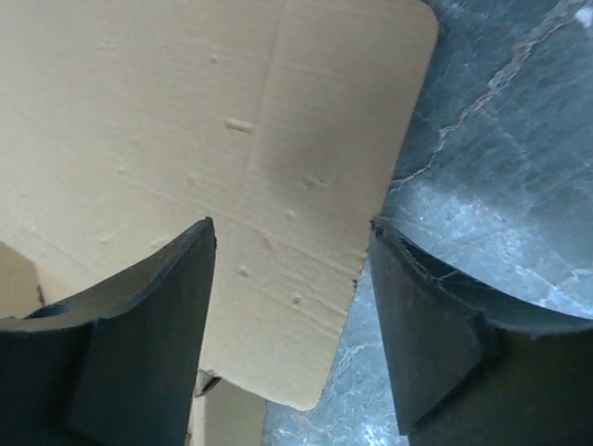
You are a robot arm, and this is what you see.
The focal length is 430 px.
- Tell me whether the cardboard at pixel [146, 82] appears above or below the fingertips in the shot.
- Above
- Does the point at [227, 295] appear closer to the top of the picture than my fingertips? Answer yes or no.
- No
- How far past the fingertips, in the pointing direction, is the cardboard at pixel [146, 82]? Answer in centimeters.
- Roughly 8.5 centimeters
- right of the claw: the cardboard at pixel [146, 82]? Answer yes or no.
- No
